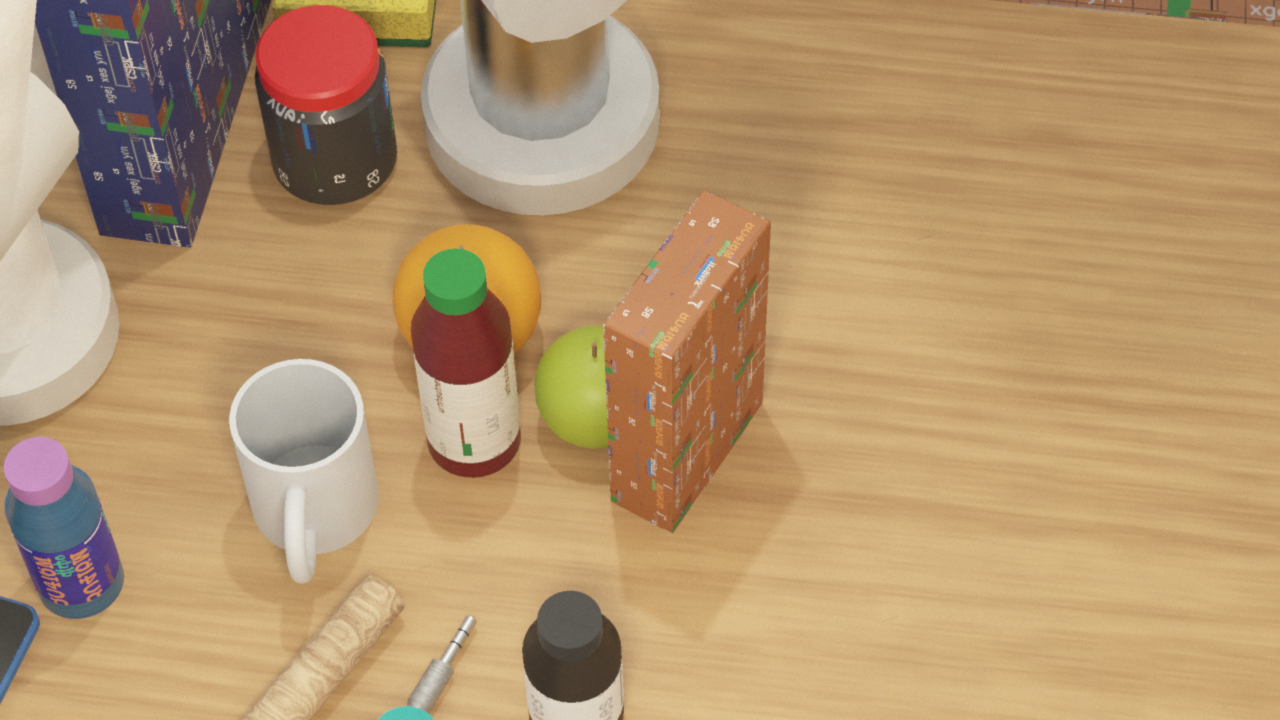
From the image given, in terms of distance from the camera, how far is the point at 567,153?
57.92 inches

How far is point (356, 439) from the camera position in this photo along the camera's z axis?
132.1 cm

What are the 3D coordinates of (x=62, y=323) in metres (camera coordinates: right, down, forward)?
(-0.301, -0.019, 1.414)

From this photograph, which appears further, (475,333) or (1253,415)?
(1253,415)

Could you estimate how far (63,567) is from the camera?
131.4 cm

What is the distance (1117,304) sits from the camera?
1454 mm

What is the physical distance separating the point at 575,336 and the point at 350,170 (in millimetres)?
176

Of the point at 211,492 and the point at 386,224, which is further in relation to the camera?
the point at 386,224

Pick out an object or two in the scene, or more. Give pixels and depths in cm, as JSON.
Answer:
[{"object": "mug", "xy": [303, 433], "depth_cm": 139.6}]

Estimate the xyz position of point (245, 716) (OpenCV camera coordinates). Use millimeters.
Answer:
(-190, 171, 1306)

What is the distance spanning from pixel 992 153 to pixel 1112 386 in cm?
16.3

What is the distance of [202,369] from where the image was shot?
1439mm

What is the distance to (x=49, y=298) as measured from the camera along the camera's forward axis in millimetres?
1401

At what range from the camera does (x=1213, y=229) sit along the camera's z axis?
58.30 inches

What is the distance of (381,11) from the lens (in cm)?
153.3

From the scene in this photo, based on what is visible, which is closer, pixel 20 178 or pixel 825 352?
pixel 20 178

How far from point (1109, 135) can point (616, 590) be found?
0.40 m

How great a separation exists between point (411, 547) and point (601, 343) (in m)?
0.14
